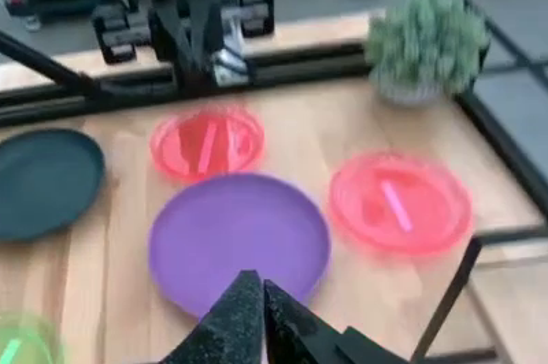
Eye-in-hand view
Q1. Give your best guess for how wide the pink-red plate @ (x=399, y=203) is. In cm, please. Tell me briefly.
A1. 15.6 centimeters or so.

